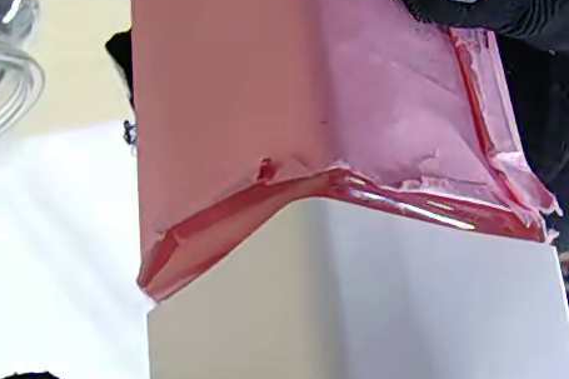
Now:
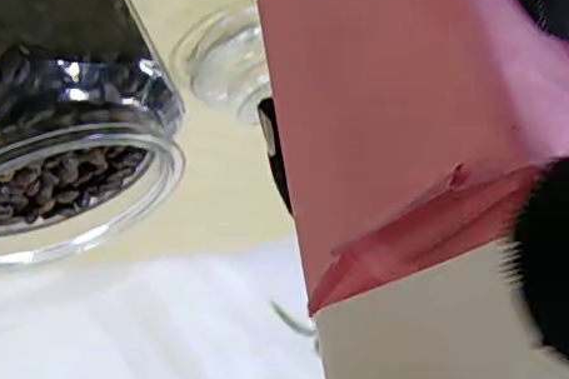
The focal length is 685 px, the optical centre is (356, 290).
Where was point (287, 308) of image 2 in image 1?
hidden
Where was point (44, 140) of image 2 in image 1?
out of view
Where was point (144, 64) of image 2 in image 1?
out of view
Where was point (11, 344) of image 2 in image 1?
out of view
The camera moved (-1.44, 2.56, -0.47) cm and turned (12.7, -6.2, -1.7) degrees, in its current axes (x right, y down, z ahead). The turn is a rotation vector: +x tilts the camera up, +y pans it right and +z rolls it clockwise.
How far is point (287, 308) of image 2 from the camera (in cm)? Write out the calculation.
Match in image 1: hidden, so can't triangulate
Depth by eye ≈ 97.9 cm
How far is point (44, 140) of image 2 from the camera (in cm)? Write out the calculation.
Match in image 1: out of view, so can't triangulate
Depth by eye ≈ 20.3 cm
